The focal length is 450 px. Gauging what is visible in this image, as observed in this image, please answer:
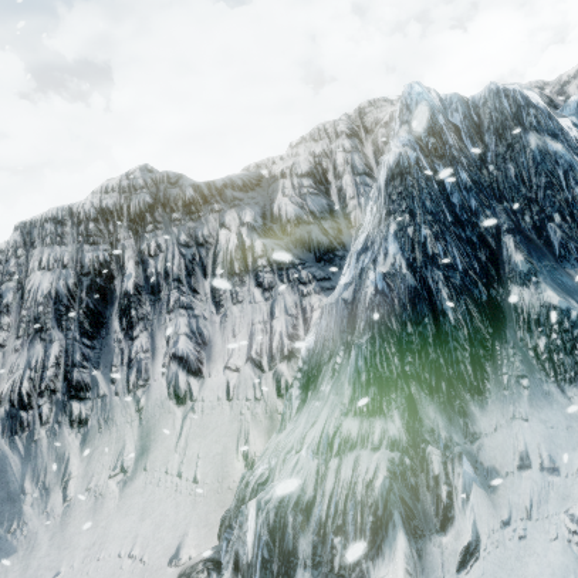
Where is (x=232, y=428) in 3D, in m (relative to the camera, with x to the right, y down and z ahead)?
(-0.81, 1.98, 6.55)

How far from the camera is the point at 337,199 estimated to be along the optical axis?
9.79 m

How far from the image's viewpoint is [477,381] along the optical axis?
4.61 metres

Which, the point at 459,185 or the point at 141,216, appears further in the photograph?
the point at 141,216

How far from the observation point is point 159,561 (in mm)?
5209

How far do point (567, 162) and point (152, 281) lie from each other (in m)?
6.89

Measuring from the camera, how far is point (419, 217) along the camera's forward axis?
5.86 m

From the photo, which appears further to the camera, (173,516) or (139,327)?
(139,327)

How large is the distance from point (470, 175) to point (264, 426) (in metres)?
4.68

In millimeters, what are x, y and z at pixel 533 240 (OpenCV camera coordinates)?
(3077, -613, 5647)

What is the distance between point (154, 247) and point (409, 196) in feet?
16.3

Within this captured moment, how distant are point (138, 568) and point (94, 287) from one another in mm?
4729

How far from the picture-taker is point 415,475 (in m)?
4.03

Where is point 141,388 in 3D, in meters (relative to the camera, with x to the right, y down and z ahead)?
(-2.36, 1.58, 7.35)

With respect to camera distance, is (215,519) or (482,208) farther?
(482,208)

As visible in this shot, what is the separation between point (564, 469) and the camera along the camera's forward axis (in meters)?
3.61

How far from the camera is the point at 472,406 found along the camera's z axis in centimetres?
445

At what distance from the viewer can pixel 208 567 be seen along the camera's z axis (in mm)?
4507

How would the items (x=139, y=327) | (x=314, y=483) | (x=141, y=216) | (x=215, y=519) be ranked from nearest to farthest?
(x=314, y=483), (x=215, y=519), (x=139, y=327), (x=141, y=216)

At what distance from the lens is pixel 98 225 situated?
8823 mm

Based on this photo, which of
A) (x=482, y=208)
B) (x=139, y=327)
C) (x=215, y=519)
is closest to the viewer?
(x=215, y=519)

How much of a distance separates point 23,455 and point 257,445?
3532mm

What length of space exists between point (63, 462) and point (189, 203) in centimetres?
510
